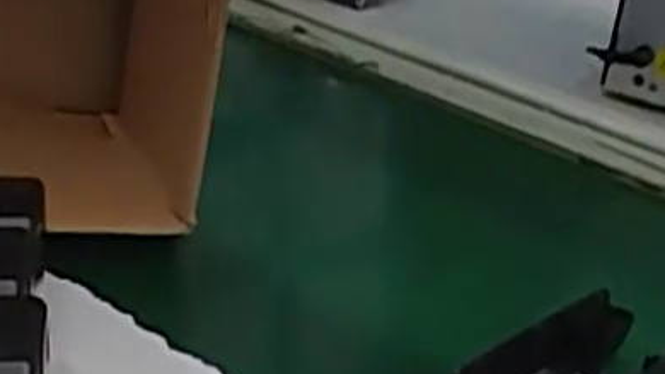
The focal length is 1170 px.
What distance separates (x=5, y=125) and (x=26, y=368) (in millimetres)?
268

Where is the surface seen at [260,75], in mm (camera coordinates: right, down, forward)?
(-54, -83, 874)

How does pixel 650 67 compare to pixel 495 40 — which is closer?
pixel 650 67

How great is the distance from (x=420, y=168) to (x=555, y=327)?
59.7cm

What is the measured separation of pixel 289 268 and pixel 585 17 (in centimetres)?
36.5

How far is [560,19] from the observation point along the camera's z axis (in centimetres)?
91.9

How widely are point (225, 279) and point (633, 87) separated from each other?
0.562 m

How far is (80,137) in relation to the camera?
1.850 ft

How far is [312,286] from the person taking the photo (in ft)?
3.656

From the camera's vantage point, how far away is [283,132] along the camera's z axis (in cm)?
96.3

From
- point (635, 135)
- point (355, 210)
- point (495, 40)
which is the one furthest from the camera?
point (355, 210)

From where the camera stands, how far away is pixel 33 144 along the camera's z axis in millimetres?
580

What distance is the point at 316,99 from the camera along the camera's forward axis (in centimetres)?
91.4

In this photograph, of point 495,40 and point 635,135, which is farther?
point 495,40

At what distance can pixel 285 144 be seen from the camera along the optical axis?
0.979 m

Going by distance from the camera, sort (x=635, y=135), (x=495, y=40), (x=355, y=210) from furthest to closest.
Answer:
(x=355, y=210) > (x=495, y=40) > (x=635, y=135)

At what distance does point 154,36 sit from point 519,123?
0.249 meters

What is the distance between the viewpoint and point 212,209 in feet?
3.447

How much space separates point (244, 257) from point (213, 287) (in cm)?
5.3

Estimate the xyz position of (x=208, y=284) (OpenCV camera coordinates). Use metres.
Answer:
(-0.119, 0.094, 1.135)

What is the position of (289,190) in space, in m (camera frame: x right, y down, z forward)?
(-0.038, 0.003, 1.035)

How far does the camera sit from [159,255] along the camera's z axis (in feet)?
3.632
